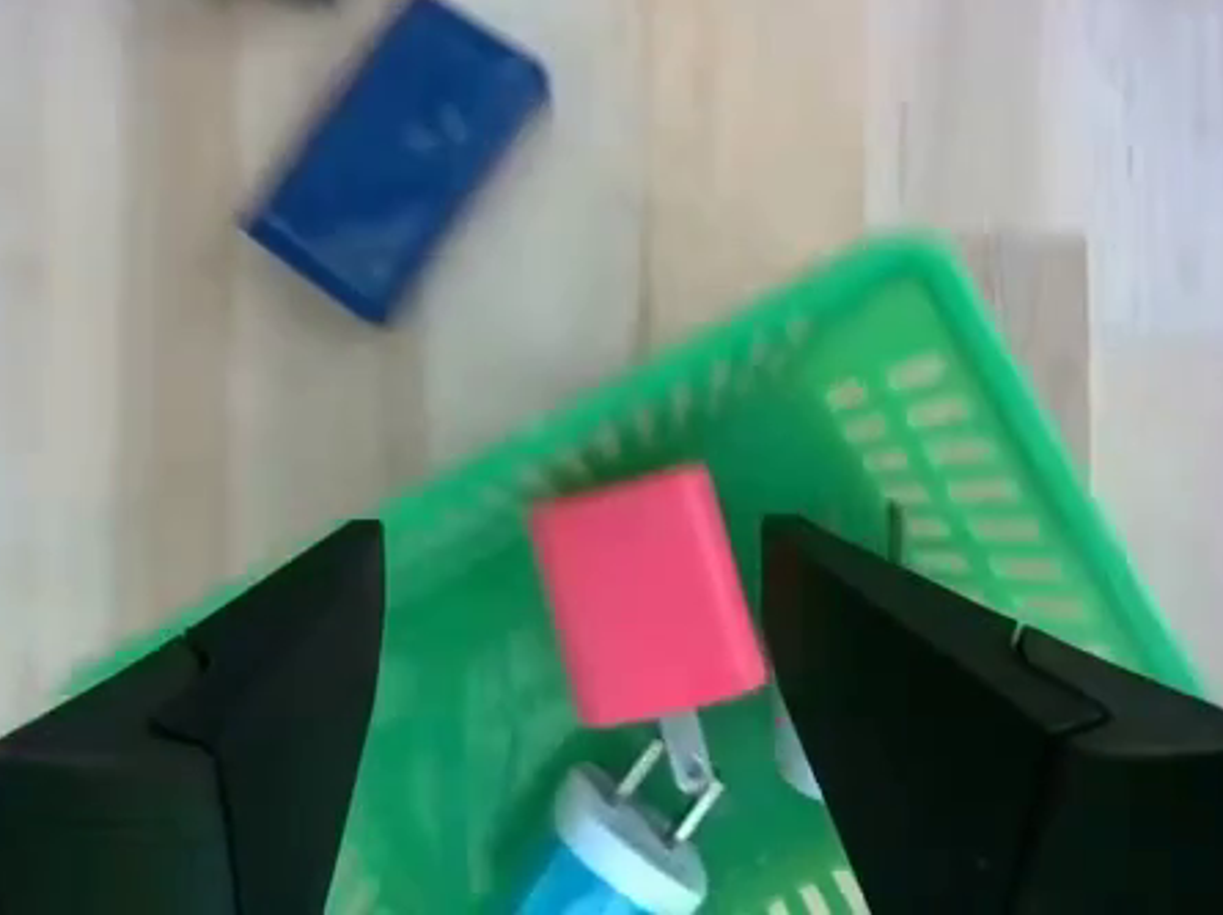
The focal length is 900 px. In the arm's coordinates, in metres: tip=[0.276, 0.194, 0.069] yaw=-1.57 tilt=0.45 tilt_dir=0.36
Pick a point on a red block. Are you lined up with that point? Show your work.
Red block: pixel (647, 594)
Where the gripper would land: (613, 532)
Error right in the picture ≈ 0.006 m
Error up in the picture ≈ -0.011 m
Picture right, in the arm's axes = (cos(yaw), sin(yaw)) = (cos(-1.57), sin(-1.57)) = (0.001, -1.000)
Picture up, in the arm's axes = (-sin(yaw), cos(yaw)) = (1.000, 0.001)
Move = error right · picture right + error up · picture up = 0.006 · (0.001, -1.000) + (-0.011) · (1.000, 0.001) = (-0.011, -0.006) m
Goal = tip + move = (0.276, 0.194) + (-0.011, -0.006) = (0.265, 0.188) m
Distance to move = √((-0.011)² + (-0.006)²) = 0.013 m
Lined up (within 0.02 m)? 0.013 < 0.02, so yes
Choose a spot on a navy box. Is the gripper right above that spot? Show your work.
Navy box: pixel (397, 152)
Where the gripper would land: (613, 532)
Error right in the picture ≈ -0.045 m
Error up in the picture ≈ 0.076 m
Picture right, in the arm's axes = (cos(yaw), sin(yaw)) = (cos(-1.57), sin(-1.57)) = (0.001, -1.000)
Picture up, in the arm's axes = (-sin(yaw), cos(yaw)) = (1.000, 0.001)
Move = error right · picture right + error up · picture up = -0.045 · (0.001, -1.000) + 0.076 · (1.000, 0.001) = (0.076, 0.045) m
Goal = tip + move = (0.276, 0.194) + (0.076, 0.045) = (0.352, 0.239) m
Distance to move = √(0.076² + 0.045²) = 0.088 m
Lined up (within 0.02 m)? 0.088 ≥ 0.02, so no
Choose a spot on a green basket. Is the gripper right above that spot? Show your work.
Green basket: pixel (924, 449)
Where the gripper would land: (613, 532)
Error right in the picture ≈ 0.054 m
Error up in the picture ≈ 0.015 m
Picture right, in the arm's axes = (cos(yaw), sin(yaw)) = (cos(-1.57), sin(-1.57)) = (0.001, -1.000)
Picture up, in the arm's axes = (-sin(yaw), cos(yaw)) = (1.000, 0.001)
Move = error right · picture right + error up · picture up = 0.054 · (0.001, -1.000) + 0.015 · (1.000, 0.001) = (0.015, -0.054) m
Goal = tip + move = (0.276, 0.194) + (0.015, -0.054) = (0.291, 0.140) m
Distance to move = √(0.015² + (-0.054)²) = 0.056 m
Lined up (within 0.02 m)? 0.056 ≥ 0.02, so no
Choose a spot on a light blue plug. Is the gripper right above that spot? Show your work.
Light blue plug: pixel (611, 847)
Where the gripper would land: (613, 532)
Error right in the picture ≈ -0.001 m
Error up in the picture ≈ -0.060 m
Picture right, in the arm's axes = (cos(yaw), sin(yaw)) = (cos(-1.57), sin(-1.57)) = (0.001, -1.000)
Picture up, in the arm's axes = (-sin(yaw), cos(yaw)) = (1.000, 0.001)
Move = error right · picture right + error up · picture up = -0.001 · (0.001, -1.000) + (-0.060) · (1.000, 0.001) = (-0.060, 0.001) m
Goal = tip + move = (0.276, 0.194) + (-0.060, 0.001) = (0.216, 0.195) m
Distance to move = √((-0.060)² + 0.001²) = 0.060 m
Lined up (within 0.02 m)? 0.060 ≥ 0.02, so no
